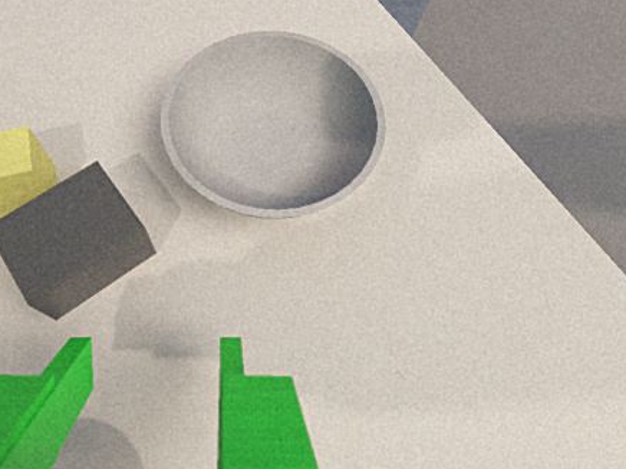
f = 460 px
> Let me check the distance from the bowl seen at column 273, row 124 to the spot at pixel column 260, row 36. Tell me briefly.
Around 3.7 cm, point to point.
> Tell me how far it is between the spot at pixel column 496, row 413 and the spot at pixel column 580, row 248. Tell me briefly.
Around 7.6 cm, point to point.
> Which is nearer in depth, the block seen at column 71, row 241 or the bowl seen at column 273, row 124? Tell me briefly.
The block, it seems.
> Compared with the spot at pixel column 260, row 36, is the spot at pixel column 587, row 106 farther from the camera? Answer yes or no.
yes
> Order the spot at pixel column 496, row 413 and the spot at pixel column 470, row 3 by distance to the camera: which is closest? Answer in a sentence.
That's the spot at pixel column 496, row 413.
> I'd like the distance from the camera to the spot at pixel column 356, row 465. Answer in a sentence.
The camera is 16.5 cm from the spot at pixel column 356, row 465.
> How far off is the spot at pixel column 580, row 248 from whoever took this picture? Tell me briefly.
Looks like 20.9 cm.
